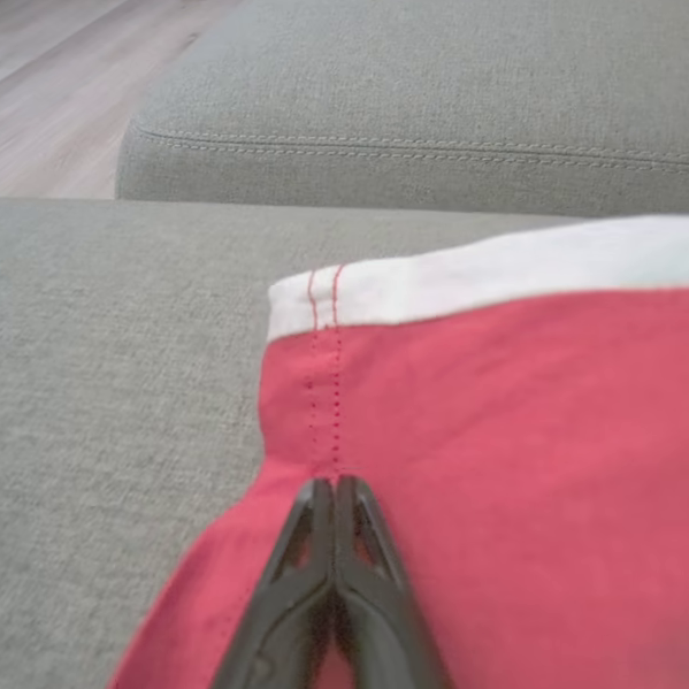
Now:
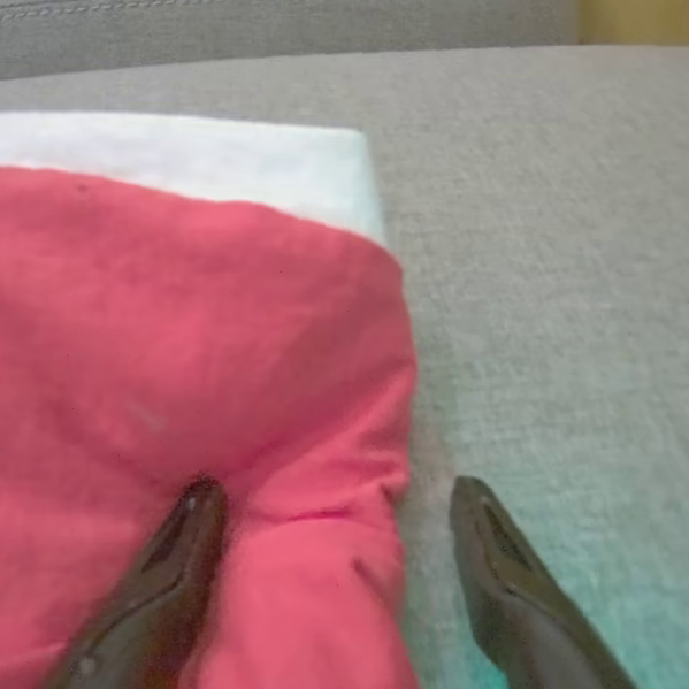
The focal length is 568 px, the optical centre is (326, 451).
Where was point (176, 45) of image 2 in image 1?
[576, 200]
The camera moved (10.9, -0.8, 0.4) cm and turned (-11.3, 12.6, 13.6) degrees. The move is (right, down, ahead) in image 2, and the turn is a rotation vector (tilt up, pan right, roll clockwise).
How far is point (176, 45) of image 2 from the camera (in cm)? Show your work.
Same point in image 1: (576, 200)
Lens distortion: too large to triangulate
Estimated depth ≈ 29.8 cm
